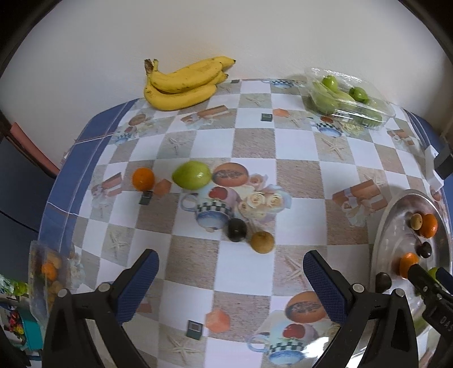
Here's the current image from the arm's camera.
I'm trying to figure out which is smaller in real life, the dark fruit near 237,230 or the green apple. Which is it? The dark fruit
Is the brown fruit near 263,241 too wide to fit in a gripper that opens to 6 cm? No
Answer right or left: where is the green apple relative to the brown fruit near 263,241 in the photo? Left
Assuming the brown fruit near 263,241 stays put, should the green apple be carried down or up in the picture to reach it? Down
